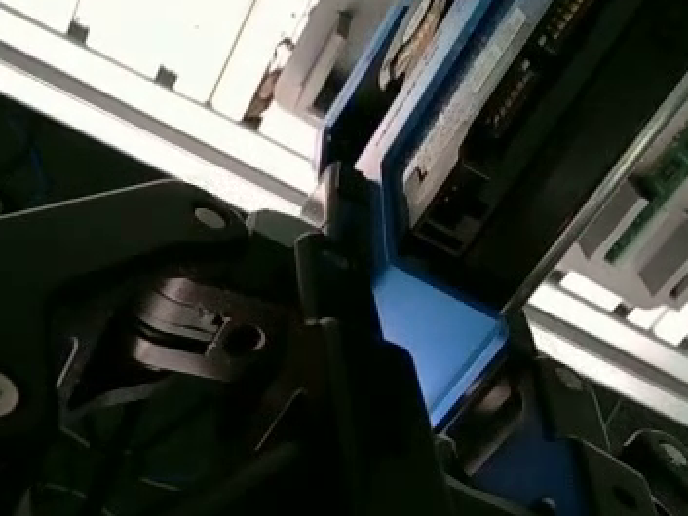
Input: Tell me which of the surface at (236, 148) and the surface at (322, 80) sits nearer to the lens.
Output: the surface at (322, 80)
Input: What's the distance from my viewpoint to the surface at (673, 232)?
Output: approximately 34.5 cm
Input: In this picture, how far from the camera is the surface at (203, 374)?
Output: approximately 10.6 cm
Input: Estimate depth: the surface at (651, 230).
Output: approximately 34.5 cm
